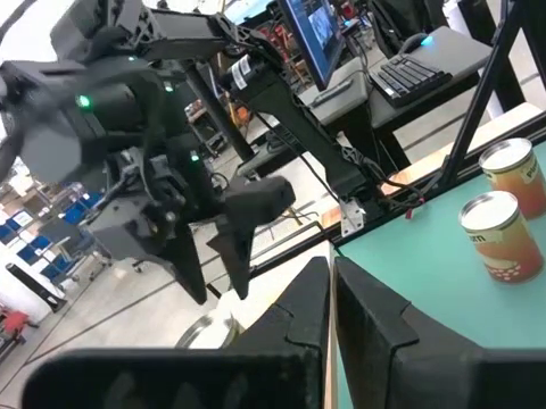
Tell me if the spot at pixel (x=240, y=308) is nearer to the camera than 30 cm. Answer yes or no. no
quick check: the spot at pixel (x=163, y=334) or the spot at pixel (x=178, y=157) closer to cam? The spot at pixel (x=178, y=157) is closer.
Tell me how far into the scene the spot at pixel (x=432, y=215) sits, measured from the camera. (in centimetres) It's roughly 63.9 cm from the lens.
